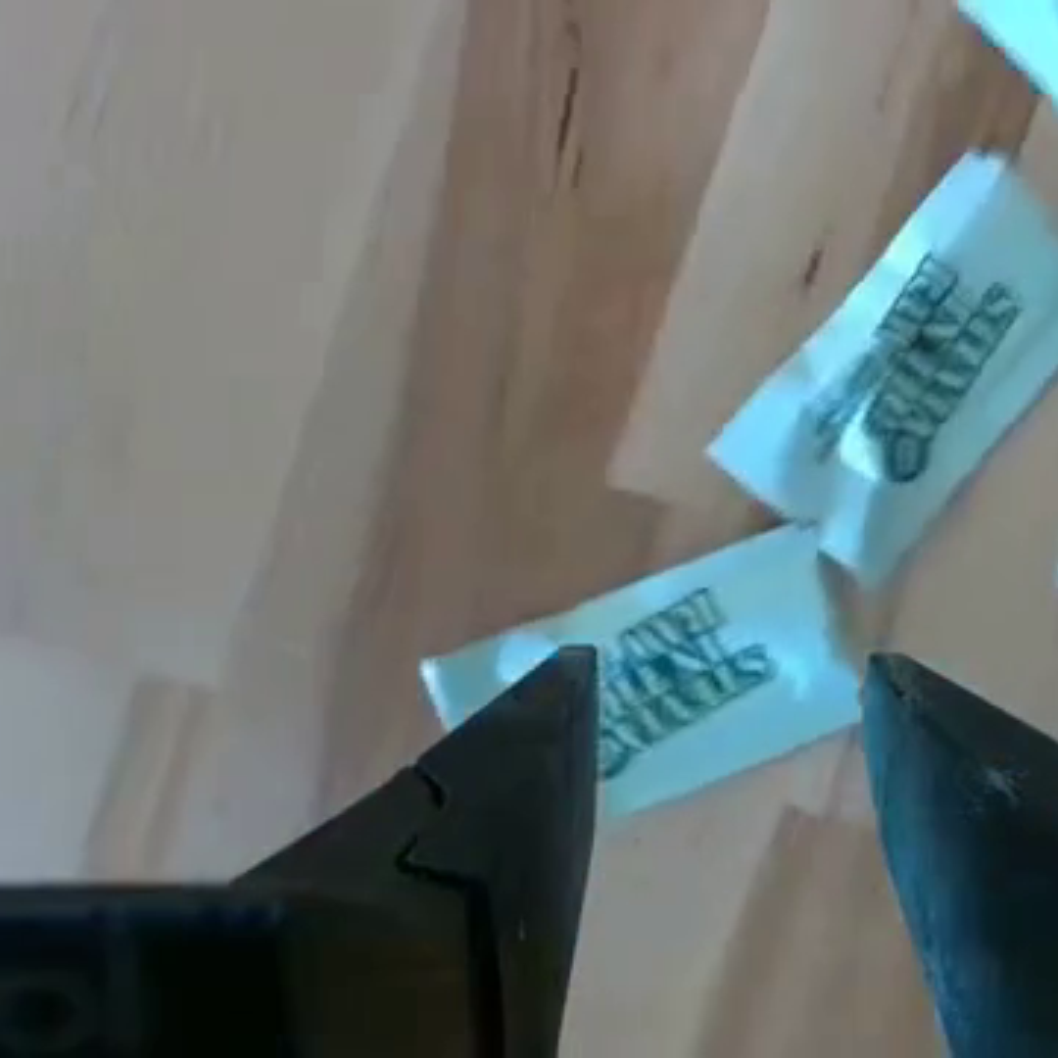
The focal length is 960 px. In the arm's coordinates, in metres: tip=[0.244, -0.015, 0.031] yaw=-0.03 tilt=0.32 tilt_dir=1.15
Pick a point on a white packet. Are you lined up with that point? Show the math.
White packet: pixel (727, 674)
Spot straight below the gripper: (694, 650)
Offset right in the picture ≈ 0.005 m
Offset up in the picture ≈ -0.004 m
Picture right, in the arm's axes = (cos(yaw), sin(yaw)) = (cos(-0.03), sin(-0.03)) = (1.000, -0.030)
Picture up, in the arm's axes = (-sin(yaw), cos(yaw)) = (0.030, 1.000)
Move = offset right · picture right + offset up · picture up = 0.005 · (1.000, -0.030) + (-0.004) · (0.030, 1.000) = (0.005, -0.004) m
Target = tip + move = (0.244, -0.015) + (0.005, -0.004) = (0.249, -0.019) m
Distance to move = √(0.005² + (-0.004)²) = 0.006 m
Lined up (within 0.02 m)? 0.006 < 0.02, so yes
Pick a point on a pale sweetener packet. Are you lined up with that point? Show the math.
Pale sweetener packet: pixel (865, 430)
Spot straight below the gripper: (694, 650)
Offset right in the picture ≈ 0.026 m
Offset up in the picture ≈ 0.034 m
Picture right, in the arm's axes = (cos(yaw), sin(yaw)) = (cos(-0.03), sin(-0.03)) = (1.000, -0.030)
Picture up, in the arm's axes = (-sin(yaw), cos(yaw)) = (0.030, 1.000)
Move = offset right · picture right + offset up · picture up = 0.026 · (1.000, -0.030) + 0.034 · (0.030, 1.000) = (0.027, 0.033) m
Target = tip + move = (0.244, -0.015) + (0.027, 0.033) = (0.271, 0.018) m
Distance to move = √(0.027² + 0.033²) = 0.043 m
Lined up (within 0.02 m)? 0.043 ≥ 0.02, so no
